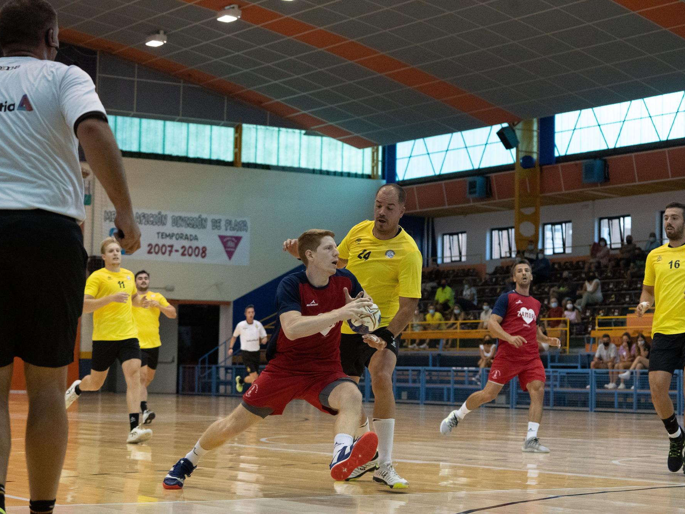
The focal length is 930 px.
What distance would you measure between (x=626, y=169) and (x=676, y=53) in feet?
21.0

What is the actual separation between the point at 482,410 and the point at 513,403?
977 mm

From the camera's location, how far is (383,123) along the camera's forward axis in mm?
29734

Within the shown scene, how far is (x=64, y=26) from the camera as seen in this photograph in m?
25.7

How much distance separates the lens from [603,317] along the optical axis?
2362 cm

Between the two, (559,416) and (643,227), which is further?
(643,227)

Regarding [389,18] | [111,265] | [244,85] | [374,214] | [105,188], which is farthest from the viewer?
[244,85]

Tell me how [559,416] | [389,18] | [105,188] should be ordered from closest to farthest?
[105,188] → [559,416] → [389,18]

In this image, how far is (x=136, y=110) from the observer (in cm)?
2890

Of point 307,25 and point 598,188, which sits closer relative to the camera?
point 307,25

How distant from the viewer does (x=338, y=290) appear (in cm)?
571

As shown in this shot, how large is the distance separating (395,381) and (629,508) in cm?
1798

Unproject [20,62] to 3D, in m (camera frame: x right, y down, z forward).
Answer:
(-1.14, -0.69, 3.26)

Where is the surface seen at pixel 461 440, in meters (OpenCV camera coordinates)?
(1.39, 2.14, 10.79)

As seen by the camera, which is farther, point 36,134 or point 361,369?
point 361,369

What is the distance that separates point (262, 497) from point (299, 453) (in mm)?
3208

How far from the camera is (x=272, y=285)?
103ft

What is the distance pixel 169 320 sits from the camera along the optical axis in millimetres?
31566

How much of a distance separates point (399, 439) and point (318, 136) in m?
22.7

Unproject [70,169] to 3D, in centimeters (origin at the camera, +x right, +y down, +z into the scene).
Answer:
(-95, -31, 322)

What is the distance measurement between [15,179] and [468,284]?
2775cm

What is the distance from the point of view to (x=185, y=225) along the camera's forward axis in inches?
1174

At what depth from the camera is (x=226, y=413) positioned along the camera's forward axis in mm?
17354
